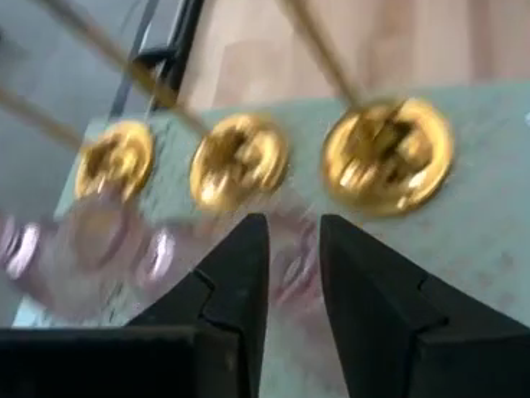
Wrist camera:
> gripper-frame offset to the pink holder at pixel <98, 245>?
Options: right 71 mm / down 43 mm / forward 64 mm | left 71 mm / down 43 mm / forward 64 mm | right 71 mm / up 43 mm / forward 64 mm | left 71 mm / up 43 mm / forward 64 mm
left 71 mm / down 43 mm / forward 64 mm
